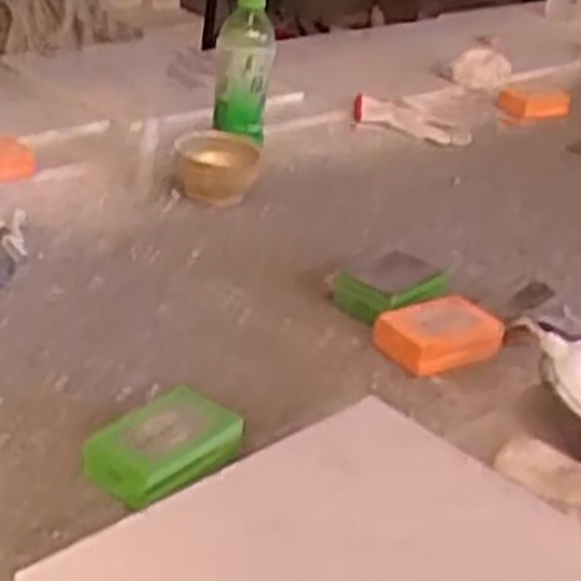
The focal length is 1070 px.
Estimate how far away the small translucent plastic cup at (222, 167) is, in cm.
116.2
